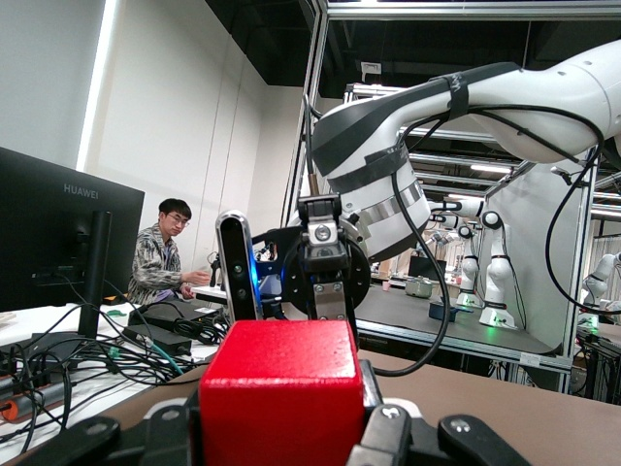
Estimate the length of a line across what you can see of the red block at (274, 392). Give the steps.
Physical size ≈ 4.7 cm
Edge pixels: (199, 392), (362, 392)
Size in the image = 362 - 199 = 163 px
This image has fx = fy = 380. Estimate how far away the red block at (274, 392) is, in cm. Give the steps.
Depth = focal length * physical size / size in the image = 380 * 4.7 / 163 = 11.0 cm
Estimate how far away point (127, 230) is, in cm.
110.6
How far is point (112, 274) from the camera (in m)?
1.05
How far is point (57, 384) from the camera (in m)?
0.64
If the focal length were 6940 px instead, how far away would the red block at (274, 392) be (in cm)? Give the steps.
Depth = focal length * physical size / size in the image = 6940 * 4.7 / 163 = 200.1 cm
